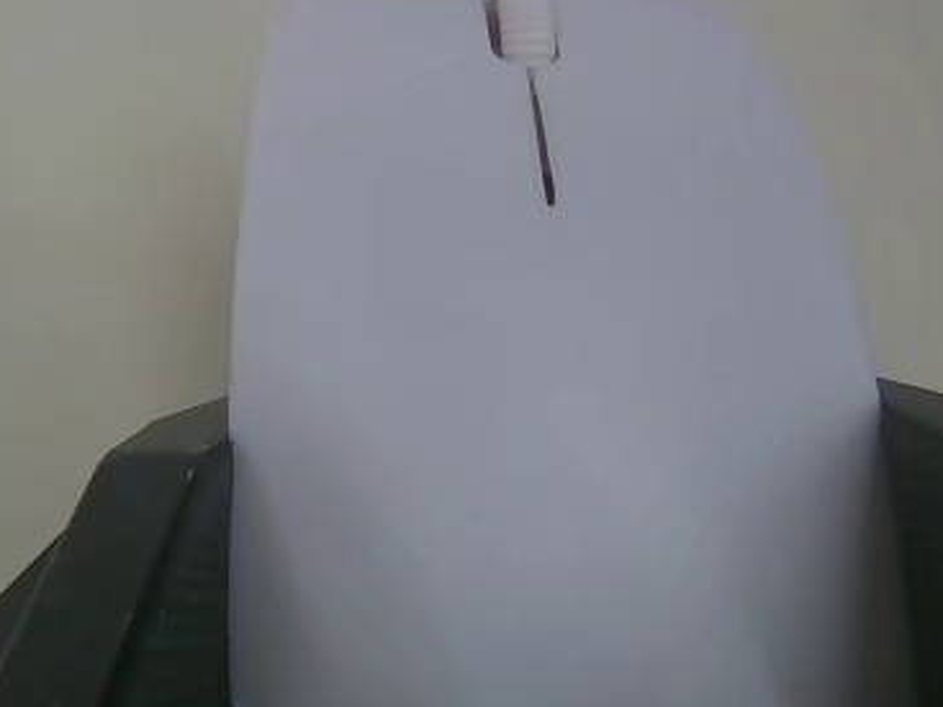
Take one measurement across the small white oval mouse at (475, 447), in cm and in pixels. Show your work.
Actual size ≈ 5.4 cm
Edges: (235, 447), (877, 447)
Size in pixels = 877 - 235 = 642 px
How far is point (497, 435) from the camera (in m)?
0.08
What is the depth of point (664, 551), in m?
0.08
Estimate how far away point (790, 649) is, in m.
0.08
